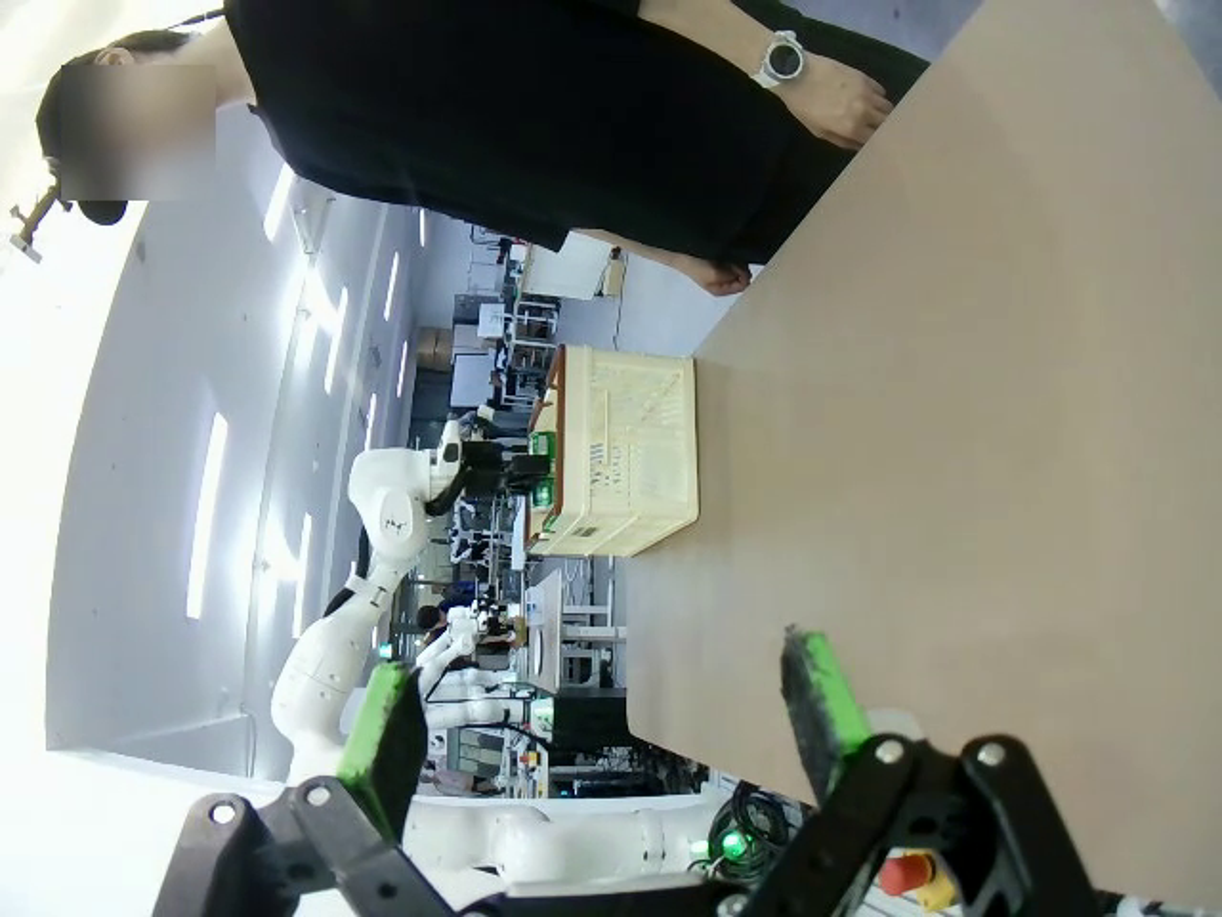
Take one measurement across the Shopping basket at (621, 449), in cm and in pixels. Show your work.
Physical span ≈ 19.5 cm
Edges: (562, 450), (697, 464)
Span in pixels = √((697 − 562)² + (464 − 450)²) = 136 px
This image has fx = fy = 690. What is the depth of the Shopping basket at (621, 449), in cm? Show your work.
Distance = focal length × physical span / span in pixels = 690 × 19.5 / 136 = 98.9 cm
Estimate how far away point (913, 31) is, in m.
1.484
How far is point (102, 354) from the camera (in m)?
2.179
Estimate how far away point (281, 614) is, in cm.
414.6
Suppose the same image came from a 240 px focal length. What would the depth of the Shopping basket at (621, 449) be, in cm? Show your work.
Distance = focal length × physical span / span in pixels = 240 × 19.5 / 136 = 34.4 cm
